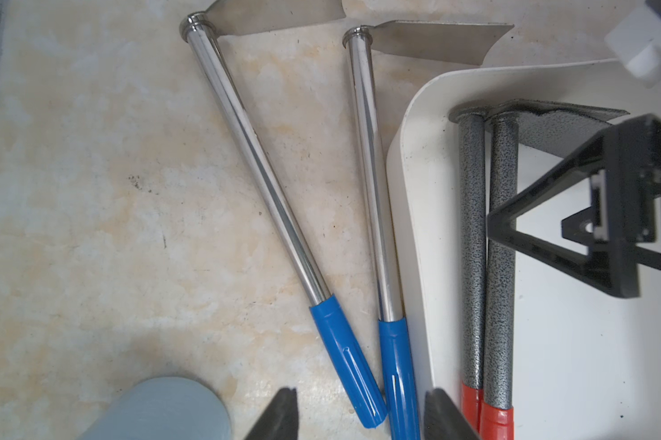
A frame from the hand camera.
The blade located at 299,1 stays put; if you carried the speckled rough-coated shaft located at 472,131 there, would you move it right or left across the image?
Left.
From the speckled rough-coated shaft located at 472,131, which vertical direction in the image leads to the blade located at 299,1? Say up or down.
Up.
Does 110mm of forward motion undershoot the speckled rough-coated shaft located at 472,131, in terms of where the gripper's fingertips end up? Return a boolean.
True
